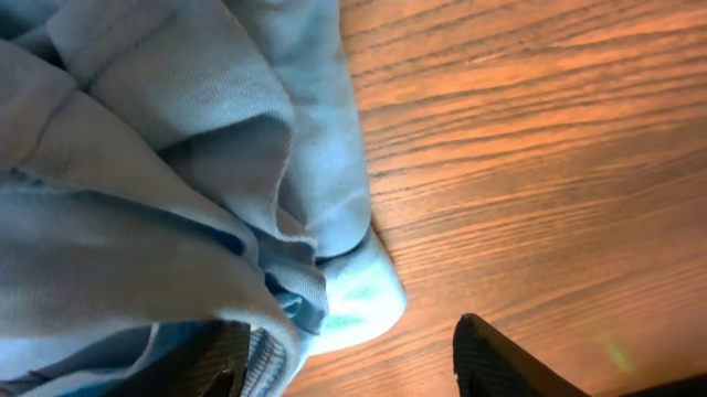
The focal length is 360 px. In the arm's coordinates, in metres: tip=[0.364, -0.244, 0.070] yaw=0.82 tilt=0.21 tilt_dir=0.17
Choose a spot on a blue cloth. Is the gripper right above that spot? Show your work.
Blue cloth: at (145, 178)
Where the gripper would land: (331, 224)
Error right in the image ≈ -0.042 m
Error up in the image ≈ 0.043 m
Image right, in the arm's axes = (cos(yaw), sin(yaw)) = (cos(0.82), sin(0.82)) = (0.682, 0.731)
Image up, in the arm's axes = (-sin(yaw), cos(yaw)) = (-0.731, 0.682)
Move = error right × image right + error up × image up = -0.042 × (0.682, 0.731) + 0.043 × (-0.731, 0.682) = (-0.060, -0.001) m
New position = tip + move = (0.364, -0.244) + (-0.060, -0.001) = (0.304, -0.245) m
Length of the move = √((-0.060)² + (-0.001)²) = 0.060 m
Lined up (within 0.02 m)? 0.060 ≥ 0.02, so no
